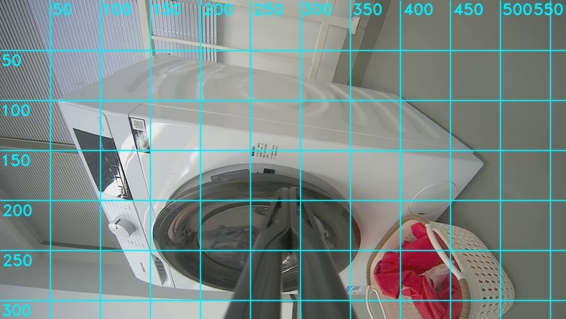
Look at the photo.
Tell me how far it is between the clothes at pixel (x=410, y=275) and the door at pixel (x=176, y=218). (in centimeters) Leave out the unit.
49.5
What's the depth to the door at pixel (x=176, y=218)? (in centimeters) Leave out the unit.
43.5
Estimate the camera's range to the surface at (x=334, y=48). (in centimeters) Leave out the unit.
116.0
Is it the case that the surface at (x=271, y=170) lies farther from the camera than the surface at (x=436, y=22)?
no
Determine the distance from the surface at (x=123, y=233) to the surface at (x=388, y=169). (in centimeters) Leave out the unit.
60.2
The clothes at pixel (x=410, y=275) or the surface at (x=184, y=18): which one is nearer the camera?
clothes at pixel (x=410, y=275)
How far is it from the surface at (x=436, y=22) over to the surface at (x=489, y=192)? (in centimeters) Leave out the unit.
52.8
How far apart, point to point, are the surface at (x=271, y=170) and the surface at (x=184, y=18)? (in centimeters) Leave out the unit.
105.4
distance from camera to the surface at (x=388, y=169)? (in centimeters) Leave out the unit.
43.5
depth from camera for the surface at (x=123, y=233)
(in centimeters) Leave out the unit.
50.1
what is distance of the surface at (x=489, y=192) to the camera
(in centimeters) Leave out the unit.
44.4
